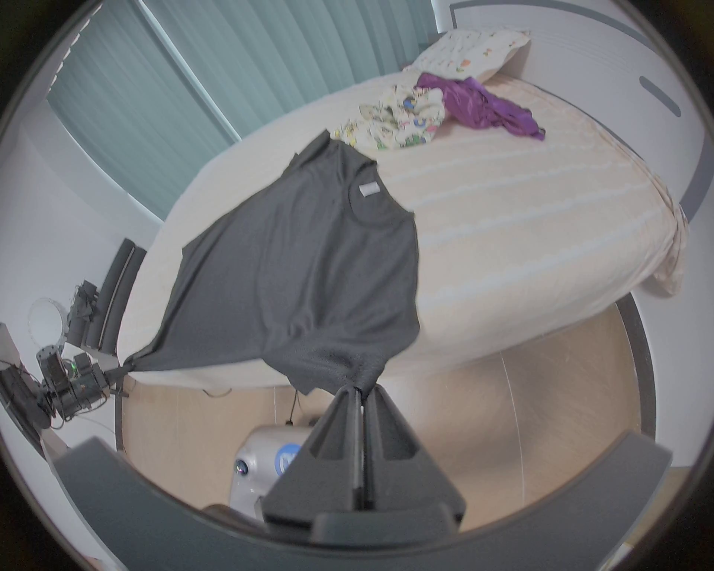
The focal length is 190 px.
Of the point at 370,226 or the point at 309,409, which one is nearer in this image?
the point at 370,226

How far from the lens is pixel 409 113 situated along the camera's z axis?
1.054 feet

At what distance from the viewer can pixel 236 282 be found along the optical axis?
1.035ft

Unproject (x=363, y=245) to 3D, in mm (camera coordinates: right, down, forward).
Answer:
(10, -56, 264)

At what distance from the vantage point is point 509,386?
0.439 m

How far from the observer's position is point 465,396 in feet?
1.560

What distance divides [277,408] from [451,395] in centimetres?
62.0

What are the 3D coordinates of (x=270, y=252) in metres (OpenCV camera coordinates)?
(-0.153, -0.059, 0.322)

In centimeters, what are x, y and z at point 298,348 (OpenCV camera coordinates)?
(-6.6, 7.1, 20.8)

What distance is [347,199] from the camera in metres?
0.318

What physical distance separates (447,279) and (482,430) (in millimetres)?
532

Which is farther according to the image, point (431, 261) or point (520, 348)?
point (520, 348)

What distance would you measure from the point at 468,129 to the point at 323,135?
35.5cm

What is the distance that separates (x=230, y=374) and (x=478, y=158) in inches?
24.61

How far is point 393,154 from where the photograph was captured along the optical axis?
0.352 meters

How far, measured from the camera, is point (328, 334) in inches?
8.18

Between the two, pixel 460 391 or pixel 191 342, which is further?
pixel 460 391

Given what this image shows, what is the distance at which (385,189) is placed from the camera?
305 millimetres

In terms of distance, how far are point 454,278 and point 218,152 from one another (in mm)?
2121

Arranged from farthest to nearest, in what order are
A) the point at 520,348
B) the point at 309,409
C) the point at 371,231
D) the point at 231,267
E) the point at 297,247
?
1. the point at 309,409
2. the point at 520,348
3. the point at 231,267
4. the point at 297,247
5. the point at 371,231

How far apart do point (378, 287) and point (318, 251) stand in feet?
0.371

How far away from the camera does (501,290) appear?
0.635 feet

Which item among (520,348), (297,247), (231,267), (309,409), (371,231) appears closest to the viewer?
(371,231)
